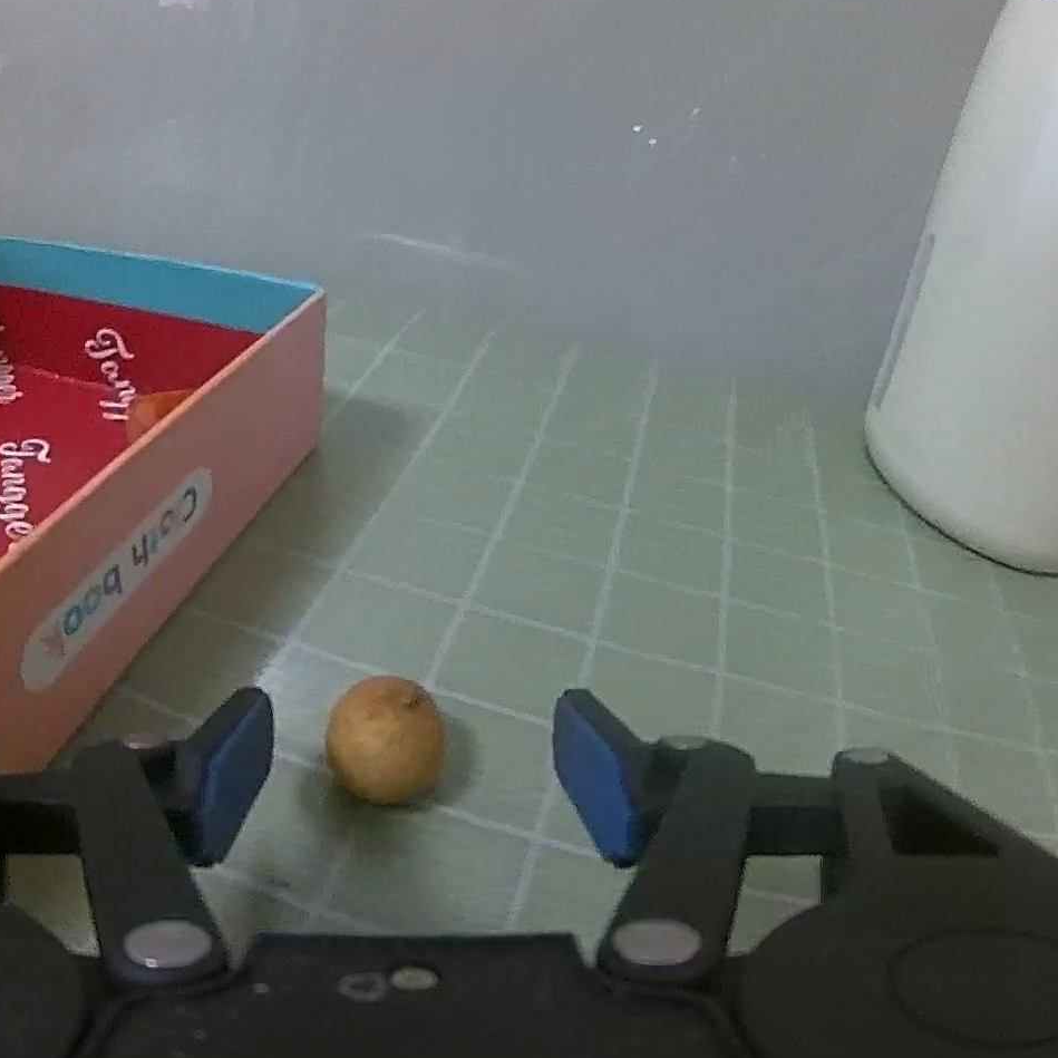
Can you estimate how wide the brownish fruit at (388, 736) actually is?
1.0 inches
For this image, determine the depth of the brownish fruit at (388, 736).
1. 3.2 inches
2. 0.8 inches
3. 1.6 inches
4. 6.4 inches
4
